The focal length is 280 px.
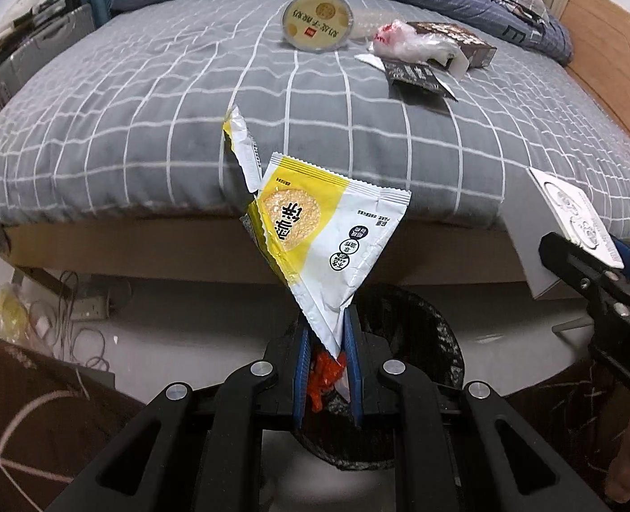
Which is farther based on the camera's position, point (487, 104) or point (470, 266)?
point (470, 266)

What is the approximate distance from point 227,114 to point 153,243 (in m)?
0.195

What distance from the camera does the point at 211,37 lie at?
270mm

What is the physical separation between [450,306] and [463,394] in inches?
27.54

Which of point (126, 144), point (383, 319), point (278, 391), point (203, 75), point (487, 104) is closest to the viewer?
point (278, 391)

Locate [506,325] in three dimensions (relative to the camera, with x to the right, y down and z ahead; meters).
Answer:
(0.564, 0.208, 0.655)

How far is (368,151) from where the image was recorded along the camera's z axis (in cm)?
19.7

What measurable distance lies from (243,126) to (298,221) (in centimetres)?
8.8

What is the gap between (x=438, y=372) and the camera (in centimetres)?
38.3

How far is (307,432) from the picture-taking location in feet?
1.063

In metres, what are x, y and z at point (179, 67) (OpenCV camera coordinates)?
(-0.148, -0.201, 0.219)

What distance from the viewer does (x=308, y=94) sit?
19.9cm

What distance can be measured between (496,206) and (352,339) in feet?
0.678

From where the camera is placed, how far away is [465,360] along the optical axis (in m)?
0.609

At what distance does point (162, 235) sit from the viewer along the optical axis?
0.284 metres

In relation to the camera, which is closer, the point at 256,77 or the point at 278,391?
the point at 278,391

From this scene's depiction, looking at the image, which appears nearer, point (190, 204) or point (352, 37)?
point (190, 204)

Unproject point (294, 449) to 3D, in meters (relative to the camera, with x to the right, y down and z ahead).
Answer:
(-0.050, 0.421, 0.494)

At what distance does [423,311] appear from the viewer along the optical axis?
1.325ft

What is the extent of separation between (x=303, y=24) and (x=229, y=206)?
234mm

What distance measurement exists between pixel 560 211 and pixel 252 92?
234mm

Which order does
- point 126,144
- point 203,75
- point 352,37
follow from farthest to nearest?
point 352,37, point 203,75, point 126,144

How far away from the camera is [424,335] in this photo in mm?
417
